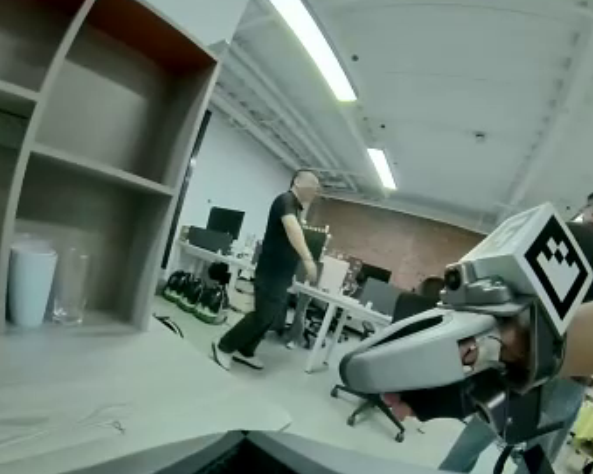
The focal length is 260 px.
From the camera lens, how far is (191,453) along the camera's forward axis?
0.06 m

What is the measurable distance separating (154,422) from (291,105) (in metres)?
3.63

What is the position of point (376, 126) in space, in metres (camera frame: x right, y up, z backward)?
(1.046, 1.433, -3.473)

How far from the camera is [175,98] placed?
1.706ft

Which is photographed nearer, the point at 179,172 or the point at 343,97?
the point at 179,172

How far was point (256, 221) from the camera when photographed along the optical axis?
4.80 meters

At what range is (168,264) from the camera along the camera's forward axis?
347.4 centimetres

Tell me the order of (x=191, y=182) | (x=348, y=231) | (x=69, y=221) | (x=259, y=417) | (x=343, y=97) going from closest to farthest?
(x=259, y=417) < (x=69, y=221) < (x=343, y=97) < (x=191, y=182) < (x=348, y=231)

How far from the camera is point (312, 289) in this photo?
7.969 feet

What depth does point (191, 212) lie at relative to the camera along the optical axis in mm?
3703

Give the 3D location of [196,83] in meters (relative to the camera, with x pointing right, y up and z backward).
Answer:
(-0.186, 0.322, -0.500)

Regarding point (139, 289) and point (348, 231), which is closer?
point (139, 289)

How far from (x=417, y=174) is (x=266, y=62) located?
9.195 ft

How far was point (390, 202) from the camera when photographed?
5.39 metres

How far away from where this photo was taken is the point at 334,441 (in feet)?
4.24

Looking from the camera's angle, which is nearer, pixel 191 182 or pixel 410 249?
pixel 191 182

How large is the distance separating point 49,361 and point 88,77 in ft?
1.61

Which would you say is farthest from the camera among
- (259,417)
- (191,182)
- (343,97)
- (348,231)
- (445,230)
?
(348,231)

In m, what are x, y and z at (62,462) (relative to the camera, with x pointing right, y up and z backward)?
(-0.188, -0.177, -0.109)

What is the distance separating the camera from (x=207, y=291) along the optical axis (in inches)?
112.36

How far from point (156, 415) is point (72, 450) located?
0.11m

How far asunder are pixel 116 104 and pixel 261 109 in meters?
3.75

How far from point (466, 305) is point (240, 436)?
19.0 centimetres
